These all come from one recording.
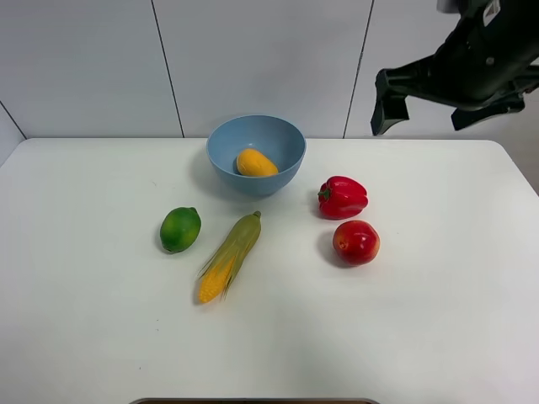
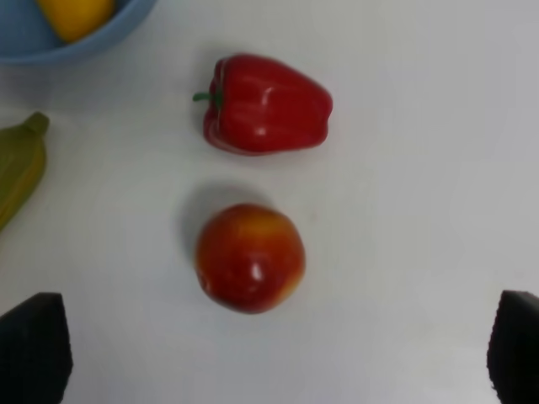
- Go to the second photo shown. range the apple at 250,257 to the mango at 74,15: 8.0 inches
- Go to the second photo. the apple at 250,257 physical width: 2.9 inches
